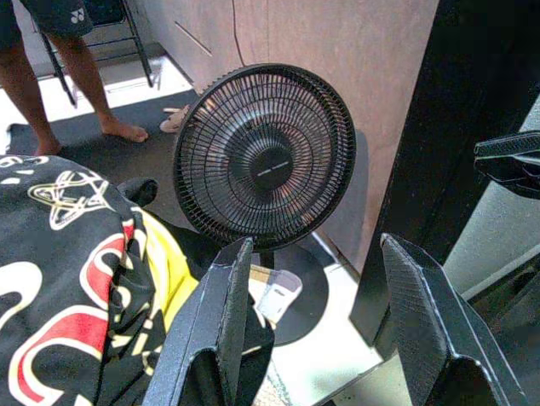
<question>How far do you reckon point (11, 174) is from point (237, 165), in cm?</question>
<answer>36.3 cm or so.</answer>
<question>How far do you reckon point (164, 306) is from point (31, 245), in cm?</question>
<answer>9.1 cm or so.</answer>
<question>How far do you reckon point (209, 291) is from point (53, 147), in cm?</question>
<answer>152.5 cm or so.</answer>
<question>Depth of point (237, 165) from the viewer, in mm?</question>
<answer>Roughly 587 mm.</answer>
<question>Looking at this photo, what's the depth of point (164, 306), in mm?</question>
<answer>Point (164, 306) sits about 245 mm away.</answer>
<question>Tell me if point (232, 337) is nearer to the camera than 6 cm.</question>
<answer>Nope</answer>
